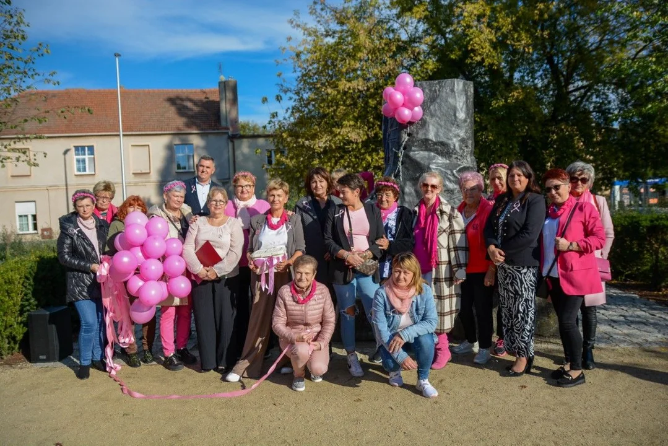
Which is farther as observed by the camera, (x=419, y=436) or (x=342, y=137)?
(x=342, y=137)

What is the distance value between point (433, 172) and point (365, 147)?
34.7 feet

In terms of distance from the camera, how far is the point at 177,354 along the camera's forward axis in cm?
493

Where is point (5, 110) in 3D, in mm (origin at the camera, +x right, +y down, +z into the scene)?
(-6588, -2252, 9734)

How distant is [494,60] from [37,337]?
13503 millimetres

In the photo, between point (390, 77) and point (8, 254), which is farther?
point (390, 77)

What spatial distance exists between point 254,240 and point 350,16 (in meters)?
13.0

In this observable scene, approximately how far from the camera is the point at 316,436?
332cm

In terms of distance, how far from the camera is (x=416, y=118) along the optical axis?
668 centimetres

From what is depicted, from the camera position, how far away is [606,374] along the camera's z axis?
4.30m

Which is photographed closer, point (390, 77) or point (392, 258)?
point (392, 258)

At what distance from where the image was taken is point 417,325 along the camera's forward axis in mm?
3916

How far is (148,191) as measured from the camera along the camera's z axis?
26969 mm

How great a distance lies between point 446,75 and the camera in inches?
614

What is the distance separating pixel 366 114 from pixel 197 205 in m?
10.4

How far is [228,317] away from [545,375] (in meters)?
2.91

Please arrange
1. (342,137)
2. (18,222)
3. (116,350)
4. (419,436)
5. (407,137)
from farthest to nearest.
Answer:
(18,222)
(342,137)
(407,137)
(116,350)
(419,436)

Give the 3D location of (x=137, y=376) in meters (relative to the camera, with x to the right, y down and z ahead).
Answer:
(-1.85, 1.45, 4.57)

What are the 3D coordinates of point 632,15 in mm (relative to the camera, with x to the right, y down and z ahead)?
(5136, -3575, 8359)

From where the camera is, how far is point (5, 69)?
348 inches

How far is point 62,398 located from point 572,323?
170 inches

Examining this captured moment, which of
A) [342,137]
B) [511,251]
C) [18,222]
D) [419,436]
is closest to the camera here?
[419,436]

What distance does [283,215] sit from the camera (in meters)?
4.47
